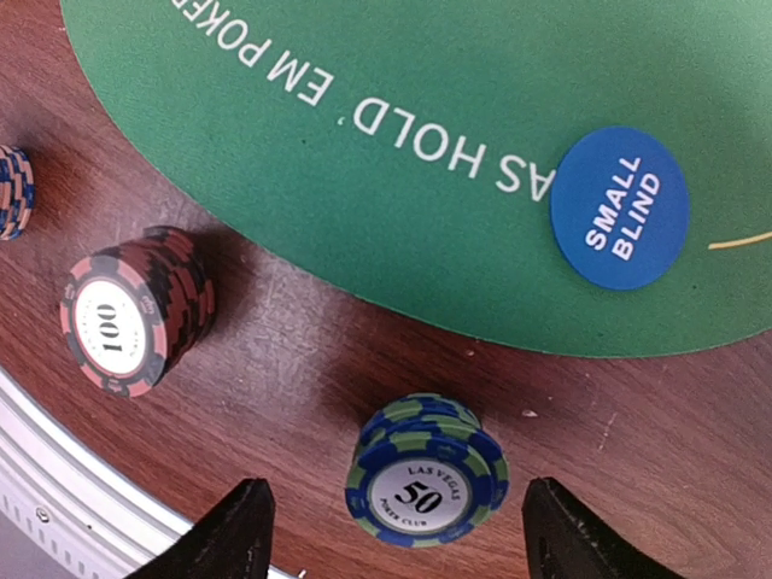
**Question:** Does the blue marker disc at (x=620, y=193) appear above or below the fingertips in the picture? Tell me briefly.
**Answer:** The blue marker disc at (x=620, y=193) appears above the fingertips in the picture.

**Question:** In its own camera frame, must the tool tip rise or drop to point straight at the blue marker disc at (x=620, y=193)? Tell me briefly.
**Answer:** That's a move up.

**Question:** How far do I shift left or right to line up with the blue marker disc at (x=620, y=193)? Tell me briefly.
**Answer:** 6.4 cm right, approximately.

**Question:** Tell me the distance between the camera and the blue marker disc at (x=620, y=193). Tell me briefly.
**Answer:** Somewhere near 10.4 cm.

